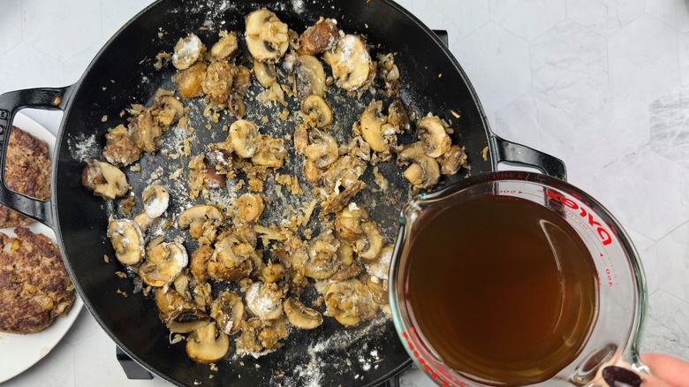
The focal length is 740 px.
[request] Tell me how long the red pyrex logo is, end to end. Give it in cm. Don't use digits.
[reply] Five centimetres.
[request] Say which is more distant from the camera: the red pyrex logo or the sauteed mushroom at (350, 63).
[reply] The sauteed mushroom.
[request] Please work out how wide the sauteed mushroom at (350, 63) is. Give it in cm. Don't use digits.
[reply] Four centimetres.
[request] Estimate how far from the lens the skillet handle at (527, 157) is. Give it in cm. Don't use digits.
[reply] Forty-eight centimetres.
